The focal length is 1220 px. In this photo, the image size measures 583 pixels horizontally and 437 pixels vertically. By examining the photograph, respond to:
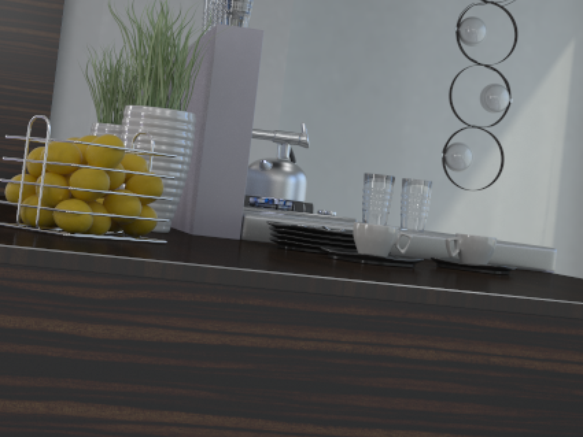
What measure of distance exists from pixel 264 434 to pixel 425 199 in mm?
1370

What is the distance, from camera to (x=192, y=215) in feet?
8.48

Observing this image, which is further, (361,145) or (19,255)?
(361,145)

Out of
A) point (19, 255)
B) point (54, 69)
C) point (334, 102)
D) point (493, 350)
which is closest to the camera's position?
point (19, 255)

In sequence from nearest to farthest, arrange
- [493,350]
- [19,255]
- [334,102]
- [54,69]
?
[19,255] < [493,350] < [54,69] < [334,102]

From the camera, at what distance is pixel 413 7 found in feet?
23.2

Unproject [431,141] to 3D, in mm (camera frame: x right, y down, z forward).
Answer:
(824, -452, 7118)

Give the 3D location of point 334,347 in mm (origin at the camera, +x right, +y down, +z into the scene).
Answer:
(53, 158, 1500)

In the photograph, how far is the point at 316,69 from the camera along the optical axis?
6958mm

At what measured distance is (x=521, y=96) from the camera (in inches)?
285

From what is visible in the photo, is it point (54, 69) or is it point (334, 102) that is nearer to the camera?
point (54, 69)

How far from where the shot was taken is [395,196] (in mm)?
7082

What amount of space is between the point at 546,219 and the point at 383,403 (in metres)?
5.95

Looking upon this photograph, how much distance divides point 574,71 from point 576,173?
0.62m

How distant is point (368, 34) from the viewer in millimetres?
7014

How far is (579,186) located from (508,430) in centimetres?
597

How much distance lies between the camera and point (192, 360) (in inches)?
57.7

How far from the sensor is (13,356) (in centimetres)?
142

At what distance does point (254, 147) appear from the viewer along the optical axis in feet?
19.8

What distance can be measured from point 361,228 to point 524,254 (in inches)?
29.7

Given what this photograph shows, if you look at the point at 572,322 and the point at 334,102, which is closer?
the point at 572,322

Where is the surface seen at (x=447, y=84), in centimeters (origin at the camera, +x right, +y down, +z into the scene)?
(92, -79, 713)

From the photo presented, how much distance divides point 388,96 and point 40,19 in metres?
2.20
